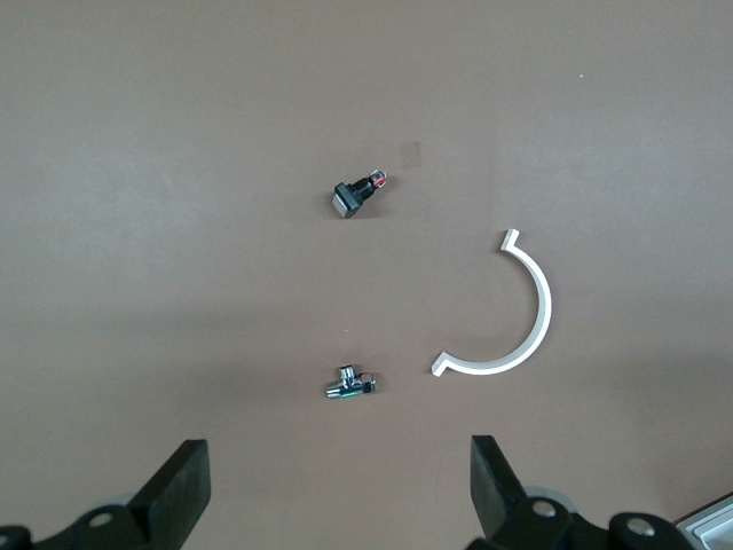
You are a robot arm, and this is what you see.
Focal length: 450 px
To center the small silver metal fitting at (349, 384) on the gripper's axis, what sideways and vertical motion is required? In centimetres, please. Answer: 1.5 cm left; 9.7 cm down
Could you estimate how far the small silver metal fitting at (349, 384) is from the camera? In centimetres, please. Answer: 53.9 cm
